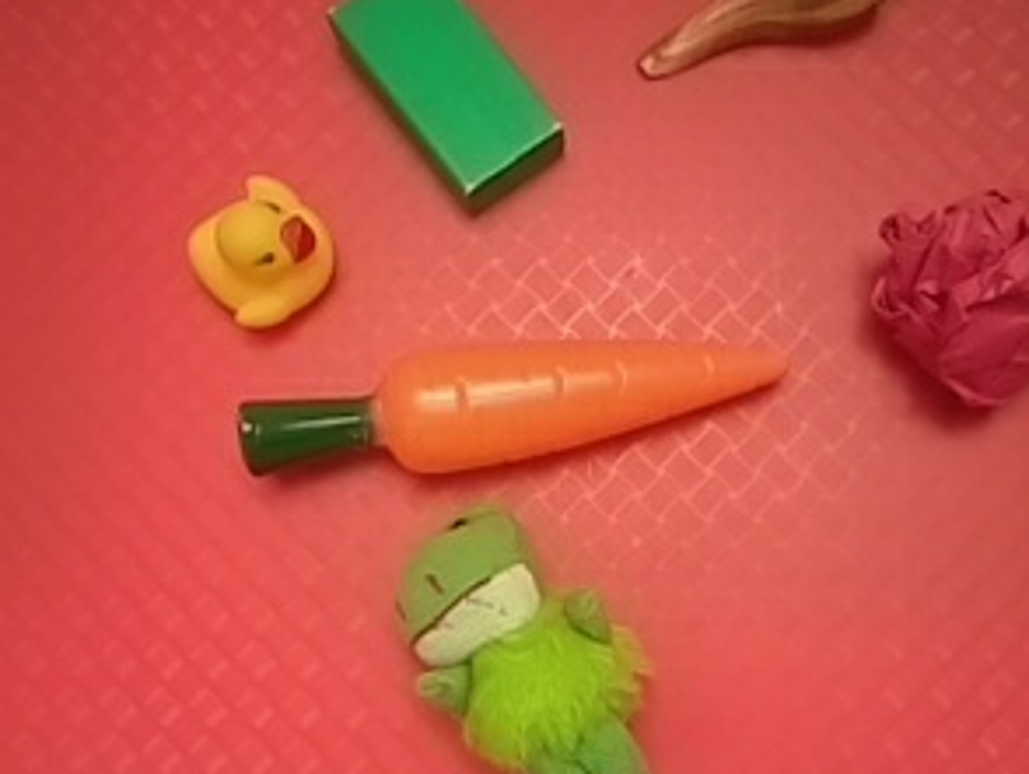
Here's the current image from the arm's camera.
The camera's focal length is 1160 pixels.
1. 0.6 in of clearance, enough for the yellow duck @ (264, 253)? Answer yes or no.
no
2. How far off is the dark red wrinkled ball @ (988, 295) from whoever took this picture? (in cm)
Somewhere near 26.5 cm.
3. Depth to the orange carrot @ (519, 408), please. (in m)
It's 0.275 m away.
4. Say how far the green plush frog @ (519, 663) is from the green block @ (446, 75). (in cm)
About 15.1 cm.
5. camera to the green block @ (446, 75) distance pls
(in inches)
Close to 11.4 in.
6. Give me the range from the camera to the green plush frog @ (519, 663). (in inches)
Estimated at 10.0 in.
